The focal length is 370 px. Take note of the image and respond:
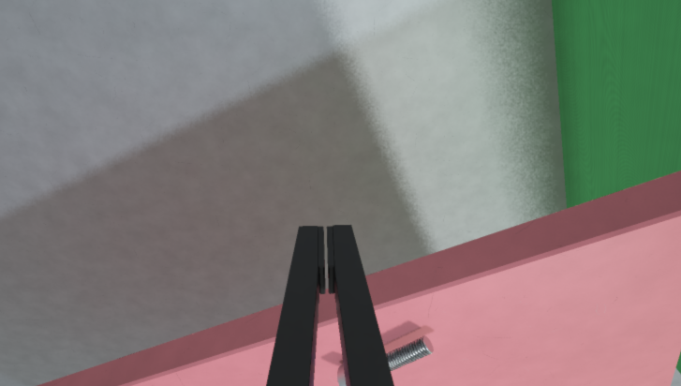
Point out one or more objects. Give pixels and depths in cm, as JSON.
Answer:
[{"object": "bolt", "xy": [397, 357], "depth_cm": 25.1}]

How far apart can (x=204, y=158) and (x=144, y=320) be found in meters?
0.883

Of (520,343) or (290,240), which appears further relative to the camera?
(290,240)

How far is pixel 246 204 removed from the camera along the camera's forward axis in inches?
44.98

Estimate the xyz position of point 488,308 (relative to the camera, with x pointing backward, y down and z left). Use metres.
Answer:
(-0.246, 0.076, -0.097)

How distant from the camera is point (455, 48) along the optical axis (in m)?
0.890

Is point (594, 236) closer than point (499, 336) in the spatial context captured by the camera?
Yes

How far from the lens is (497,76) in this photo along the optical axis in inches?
37.20

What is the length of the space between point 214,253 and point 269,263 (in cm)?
19.4

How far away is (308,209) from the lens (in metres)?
1.176

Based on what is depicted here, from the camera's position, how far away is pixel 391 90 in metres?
0.943

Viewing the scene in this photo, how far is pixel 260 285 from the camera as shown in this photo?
1.399 m

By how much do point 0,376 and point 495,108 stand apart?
2387mm

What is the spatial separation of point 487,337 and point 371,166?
2.755 ft

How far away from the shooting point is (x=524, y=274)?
0.739ft

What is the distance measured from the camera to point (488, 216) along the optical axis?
1.263m

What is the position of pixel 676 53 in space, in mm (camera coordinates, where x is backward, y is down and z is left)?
(-570, -210, -506)
